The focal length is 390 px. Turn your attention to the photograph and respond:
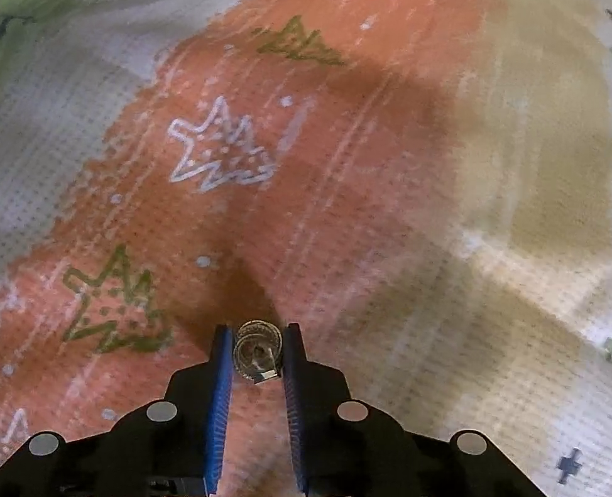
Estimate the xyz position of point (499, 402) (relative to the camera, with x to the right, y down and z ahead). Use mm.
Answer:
(73, 56, 123)

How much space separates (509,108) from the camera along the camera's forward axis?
0.158 m

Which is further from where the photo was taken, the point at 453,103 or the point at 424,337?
the point at 453,103

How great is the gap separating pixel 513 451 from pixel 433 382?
0.048m

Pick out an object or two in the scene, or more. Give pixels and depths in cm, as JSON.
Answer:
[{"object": "gold earring", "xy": [257, 350], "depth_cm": 11.8}, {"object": "bedspread", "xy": [391, 139], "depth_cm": 14.1}]

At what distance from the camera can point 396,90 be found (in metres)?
0.149

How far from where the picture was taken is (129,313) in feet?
0.377

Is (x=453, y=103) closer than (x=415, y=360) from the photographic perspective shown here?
No

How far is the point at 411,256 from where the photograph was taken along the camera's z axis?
0.438ft

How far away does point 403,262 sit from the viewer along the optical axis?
13.3 centimetres

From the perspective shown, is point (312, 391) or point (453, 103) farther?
point (453, 103)

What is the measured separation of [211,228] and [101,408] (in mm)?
71

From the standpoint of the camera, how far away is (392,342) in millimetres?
126

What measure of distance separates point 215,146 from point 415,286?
0.087 metres

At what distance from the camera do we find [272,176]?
0.135 m

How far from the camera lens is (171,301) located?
0.390 feet

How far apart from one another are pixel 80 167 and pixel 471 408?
0.168 m

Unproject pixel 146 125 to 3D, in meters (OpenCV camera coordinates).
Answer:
(-0.059, -0.047, 0.132)
